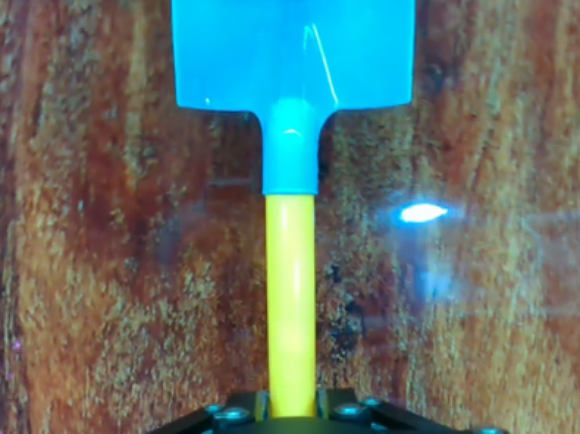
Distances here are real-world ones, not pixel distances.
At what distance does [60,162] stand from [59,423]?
0.123 m

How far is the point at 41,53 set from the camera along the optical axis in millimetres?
309

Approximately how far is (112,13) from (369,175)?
14.3cm

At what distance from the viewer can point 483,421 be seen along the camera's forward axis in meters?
0.338

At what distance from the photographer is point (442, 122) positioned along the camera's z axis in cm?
33.0

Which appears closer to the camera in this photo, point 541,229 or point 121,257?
point 121,257

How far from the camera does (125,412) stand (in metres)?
0.318

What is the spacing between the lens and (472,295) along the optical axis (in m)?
0.336

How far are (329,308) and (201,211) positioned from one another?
0.079 m

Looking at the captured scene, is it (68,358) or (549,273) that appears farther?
(549,273)

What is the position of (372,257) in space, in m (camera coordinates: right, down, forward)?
(0.041, 0.020, 0.330)

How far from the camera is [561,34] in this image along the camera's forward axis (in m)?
0.335

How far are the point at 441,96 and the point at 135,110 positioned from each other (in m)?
0.149

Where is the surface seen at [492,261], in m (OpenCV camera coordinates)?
(0.103, 0.023, 0.336)

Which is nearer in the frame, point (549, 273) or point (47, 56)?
point (47, 56)

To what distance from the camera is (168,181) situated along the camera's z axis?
31.7cm

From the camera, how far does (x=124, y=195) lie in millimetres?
315

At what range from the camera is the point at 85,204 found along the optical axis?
0.313 meters

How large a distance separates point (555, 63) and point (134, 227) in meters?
0.224

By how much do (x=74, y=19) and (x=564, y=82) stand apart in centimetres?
24.0

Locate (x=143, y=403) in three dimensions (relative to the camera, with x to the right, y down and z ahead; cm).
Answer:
(-7.1, 9.0, 31.9)
